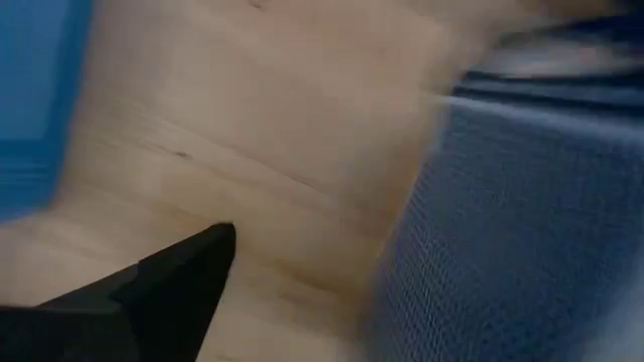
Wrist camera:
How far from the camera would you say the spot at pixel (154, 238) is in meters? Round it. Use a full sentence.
Measured from the camera, the spot at pixel (154, 238) is 0.09 meters away.
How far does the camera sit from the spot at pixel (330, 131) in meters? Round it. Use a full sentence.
The distance from the camera to the spot at pixel (330, 131) is 0.09 meters.
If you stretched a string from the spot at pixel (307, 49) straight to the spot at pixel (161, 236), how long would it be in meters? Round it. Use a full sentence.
The straight-line distance between the spot at pixel (307, 49) and the spot at pixel (161, 236) is 0.06 meters.
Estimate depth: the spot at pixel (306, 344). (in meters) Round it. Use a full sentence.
The camera is separated from the spot at pixel (306, 344) by 0.10 meters.
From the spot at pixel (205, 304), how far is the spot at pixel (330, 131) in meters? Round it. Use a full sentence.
The distance of the spot at pixel (205, 304) from the spot at pixel (330, 131) is about 0.06 meters.
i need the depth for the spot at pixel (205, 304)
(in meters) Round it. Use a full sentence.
The spot at pixel (205, 304) is at a depth of 0.09 meters.
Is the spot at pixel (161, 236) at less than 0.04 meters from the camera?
No
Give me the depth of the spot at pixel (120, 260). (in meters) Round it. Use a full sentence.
The distance between the lens and the spot at pixel (120, 260) is 0.09 meters.
